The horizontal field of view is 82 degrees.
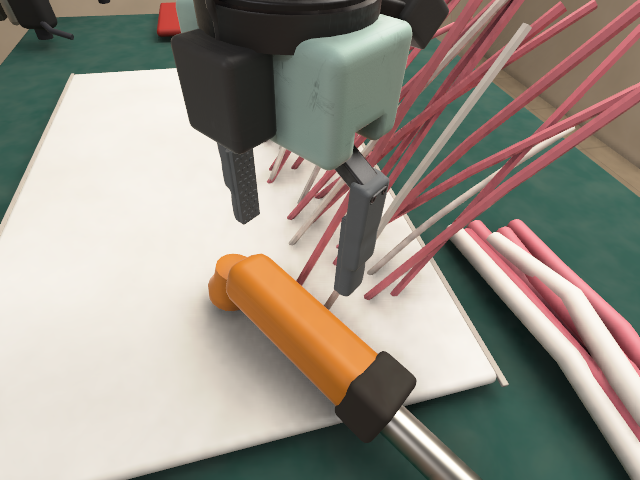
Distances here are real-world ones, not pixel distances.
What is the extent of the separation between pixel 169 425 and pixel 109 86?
0.616 metres

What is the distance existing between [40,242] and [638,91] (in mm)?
532

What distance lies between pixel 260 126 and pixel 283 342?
0.191 m

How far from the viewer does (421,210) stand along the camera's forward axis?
0.491 meters

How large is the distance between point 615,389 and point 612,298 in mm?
148

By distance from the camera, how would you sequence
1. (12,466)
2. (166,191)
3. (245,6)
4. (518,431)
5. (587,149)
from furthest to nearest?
(587,149) → (166,191) → (518,431) → (12,466) → (245,6)

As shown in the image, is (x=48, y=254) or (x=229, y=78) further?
(x=48, y=254)

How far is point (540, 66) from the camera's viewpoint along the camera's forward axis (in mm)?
2386

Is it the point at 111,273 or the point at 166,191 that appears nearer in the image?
the point at 111,273

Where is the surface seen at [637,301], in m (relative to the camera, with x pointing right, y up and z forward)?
(0.347, -0.067, 0.402)

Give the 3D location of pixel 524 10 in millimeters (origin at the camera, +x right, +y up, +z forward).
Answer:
(1356, 1521, 2438)

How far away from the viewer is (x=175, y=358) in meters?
0.317

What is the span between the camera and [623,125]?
194.3 centimetres

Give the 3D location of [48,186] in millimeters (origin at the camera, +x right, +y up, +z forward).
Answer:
(-343, 68, 464)

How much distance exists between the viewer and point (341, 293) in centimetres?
21.7

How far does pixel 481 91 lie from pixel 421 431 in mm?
233

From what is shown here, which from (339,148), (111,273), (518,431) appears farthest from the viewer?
(111,273)

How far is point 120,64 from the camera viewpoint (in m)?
0.769

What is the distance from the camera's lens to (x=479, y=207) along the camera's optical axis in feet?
0.914

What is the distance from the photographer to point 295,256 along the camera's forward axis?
40.0cm

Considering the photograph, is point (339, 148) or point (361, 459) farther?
point (361, 459)

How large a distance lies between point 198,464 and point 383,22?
1.030 ft

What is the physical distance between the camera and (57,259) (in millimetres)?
386
